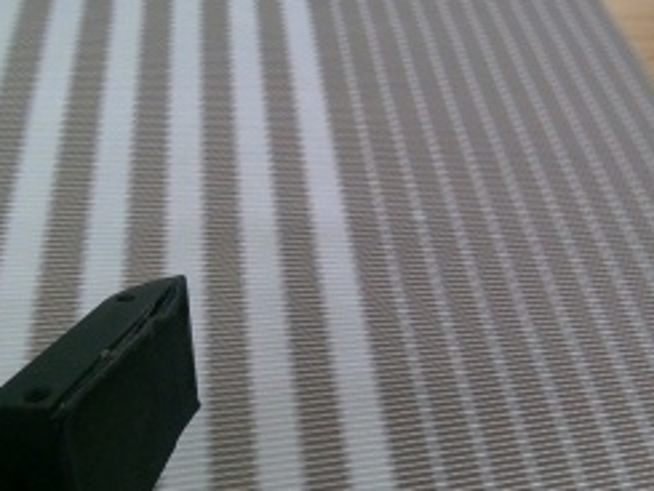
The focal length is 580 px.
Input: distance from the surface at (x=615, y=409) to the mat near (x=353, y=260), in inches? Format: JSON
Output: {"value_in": 3.5}
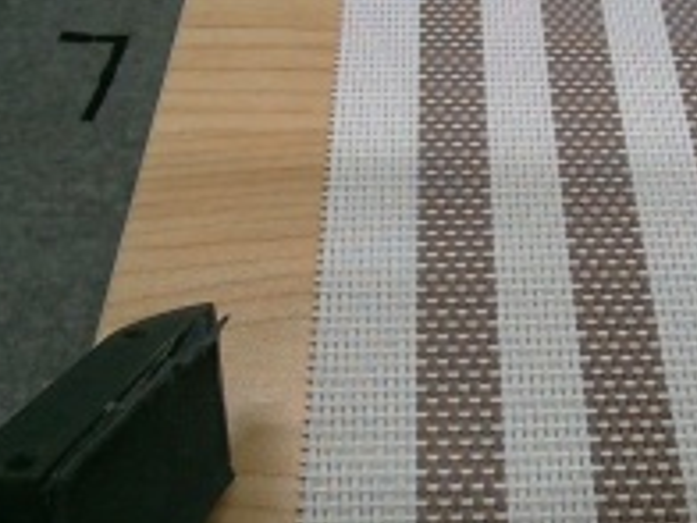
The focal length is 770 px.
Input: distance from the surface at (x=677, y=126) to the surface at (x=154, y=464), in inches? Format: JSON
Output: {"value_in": 3.8}
